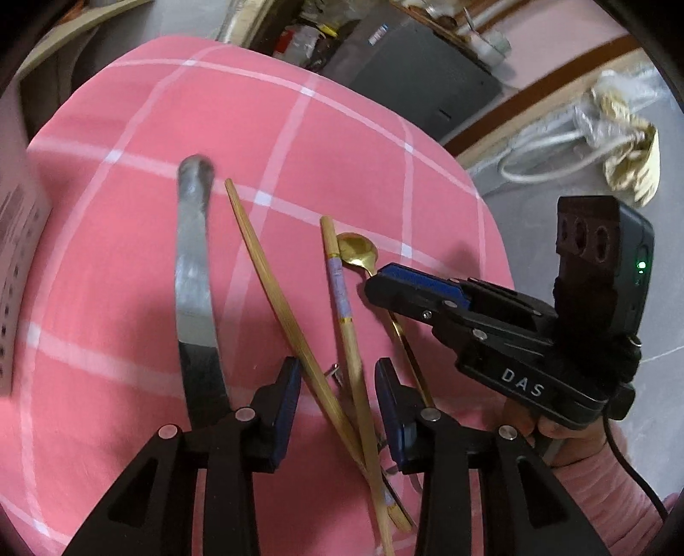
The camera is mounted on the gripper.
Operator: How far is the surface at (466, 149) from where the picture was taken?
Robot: Around 630 mm.
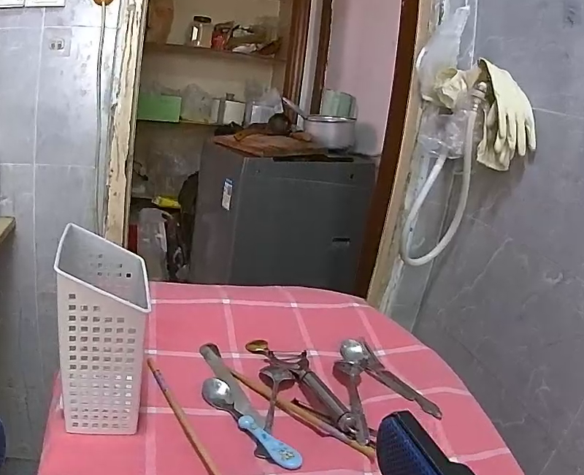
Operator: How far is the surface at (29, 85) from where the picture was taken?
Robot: Around 770 mm.
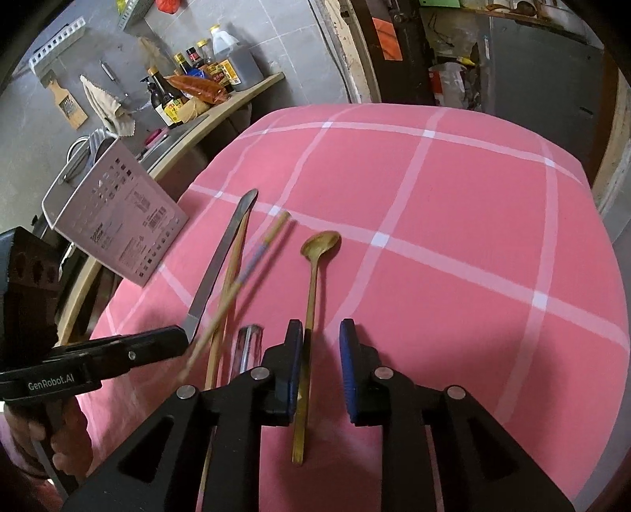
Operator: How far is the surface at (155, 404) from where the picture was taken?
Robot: Around 138 mm.
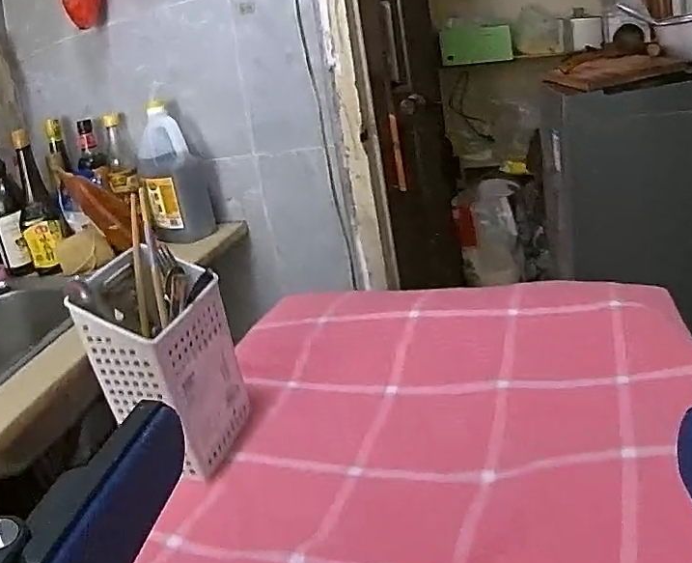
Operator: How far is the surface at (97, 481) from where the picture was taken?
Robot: Around 86 mm.
